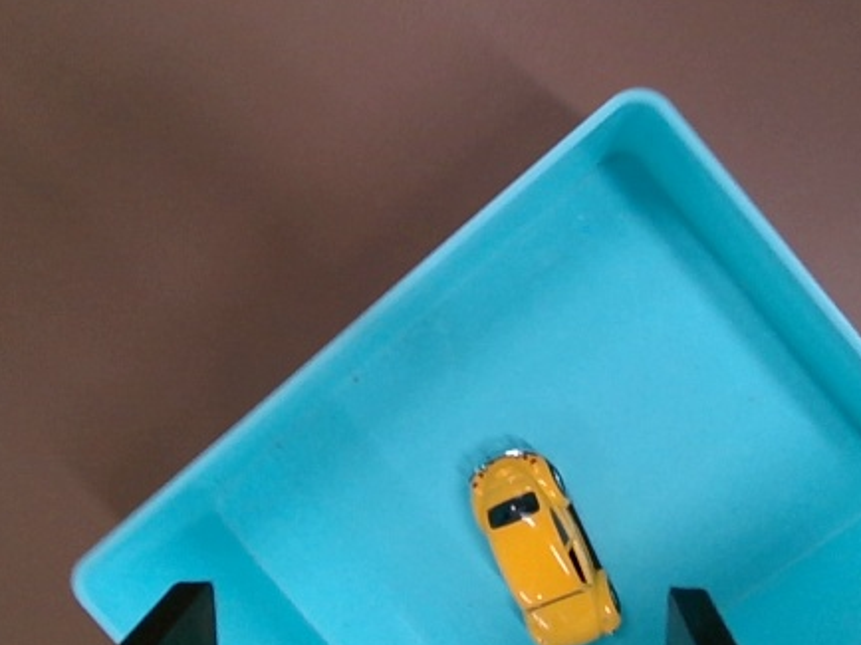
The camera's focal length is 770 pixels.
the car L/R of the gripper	Right.
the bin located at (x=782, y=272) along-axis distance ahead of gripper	0.14 metres.
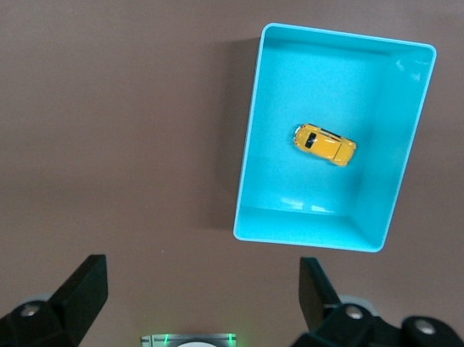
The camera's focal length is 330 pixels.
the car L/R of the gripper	Right.
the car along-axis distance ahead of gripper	0.38 metres.
